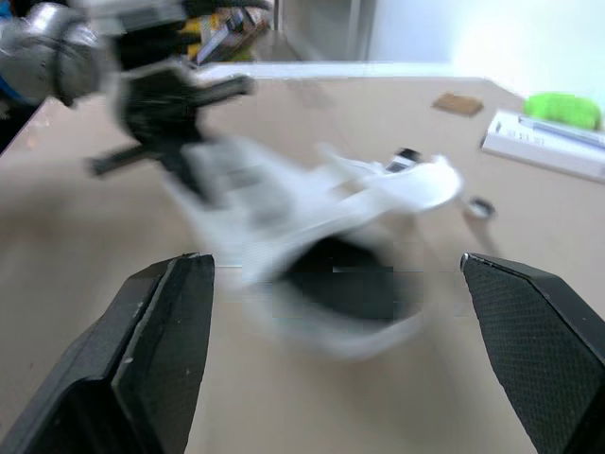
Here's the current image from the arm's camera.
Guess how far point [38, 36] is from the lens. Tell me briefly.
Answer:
Point [38, 36] sits 256 millimeters from the camera.
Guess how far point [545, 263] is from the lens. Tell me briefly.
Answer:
Point [545, 263] sits 300 millimeters from the camera.
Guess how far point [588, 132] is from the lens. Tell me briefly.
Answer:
Point [588, 132] sits 493 millimeters from the camera.
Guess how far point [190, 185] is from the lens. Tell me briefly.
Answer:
Point [190, 185] sits 218 millimeters from the camera.
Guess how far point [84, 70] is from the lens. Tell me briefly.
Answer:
Point [84, 70] sits 270 millimeters from the camera.
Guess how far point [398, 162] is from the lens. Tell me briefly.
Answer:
Point [398, 162] sits 388 millimeters from the camera.
